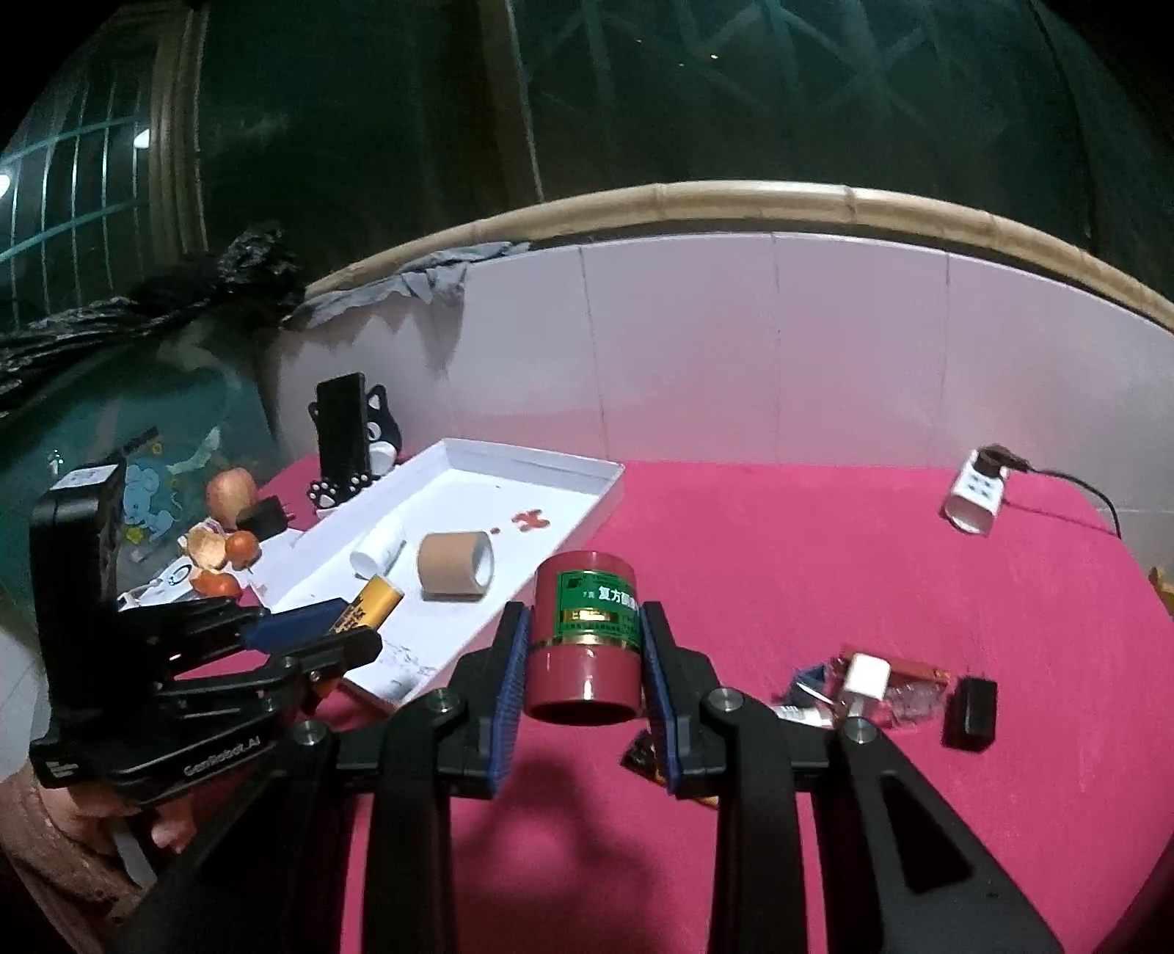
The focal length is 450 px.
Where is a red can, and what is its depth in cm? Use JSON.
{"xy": [585, 638], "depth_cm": 10.0}
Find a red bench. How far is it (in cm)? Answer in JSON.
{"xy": [807, 557], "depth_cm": 33.7}
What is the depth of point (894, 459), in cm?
41.8
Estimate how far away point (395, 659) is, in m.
0.305
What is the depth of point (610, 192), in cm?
40.6
